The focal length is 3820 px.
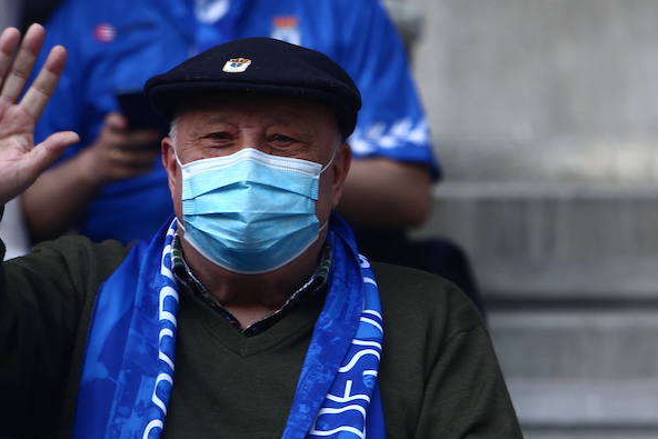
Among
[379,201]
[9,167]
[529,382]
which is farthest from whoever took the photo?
[529,382]

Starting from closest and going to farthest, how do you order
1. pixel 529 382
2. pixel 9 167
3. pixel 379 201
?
pixel 9 167 < pixel 379 201 < pixel 529 382

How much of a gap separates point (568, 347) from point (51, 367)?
9.91 feet

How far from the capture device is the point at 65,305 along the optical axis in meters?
5.12

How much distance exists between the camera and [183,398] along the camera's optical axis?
497cm

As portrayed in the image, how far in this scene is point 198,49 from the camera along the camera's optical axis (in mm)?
7044

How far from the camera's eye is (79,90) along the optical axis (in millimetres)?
7072

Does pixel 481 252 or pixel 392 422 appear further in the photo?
pixel 481 252

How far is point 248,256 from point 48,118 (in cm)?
199

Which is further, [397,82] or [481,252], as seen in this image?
[481,252]

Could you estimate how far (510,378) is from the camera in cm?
790

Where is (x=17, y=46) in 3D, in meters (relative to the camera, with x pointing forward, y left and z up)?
(4.86, 0.40, 0.22)

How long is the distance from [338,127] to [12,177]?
779 mm

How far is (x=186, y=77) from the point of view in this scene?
507 cm

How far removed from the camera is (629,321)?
7.88m

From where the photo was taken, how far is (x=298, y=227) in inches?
199

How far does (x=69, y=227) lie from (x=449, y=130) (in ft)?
11.5

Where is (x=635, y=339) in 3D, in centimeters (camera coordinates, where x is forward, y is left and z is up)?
(788, -63, -25)

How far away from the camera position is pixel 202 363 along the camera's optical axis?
16.5 feet

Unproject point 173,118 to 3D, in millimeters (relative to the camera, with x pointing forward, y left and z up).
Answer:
(5243, 213, 139)

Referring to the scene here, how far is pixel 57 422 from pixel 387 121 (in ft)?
5.85

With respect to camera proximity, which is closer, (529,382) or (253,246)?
(253,246)

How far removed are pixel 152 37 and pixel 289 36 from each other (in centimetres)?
27
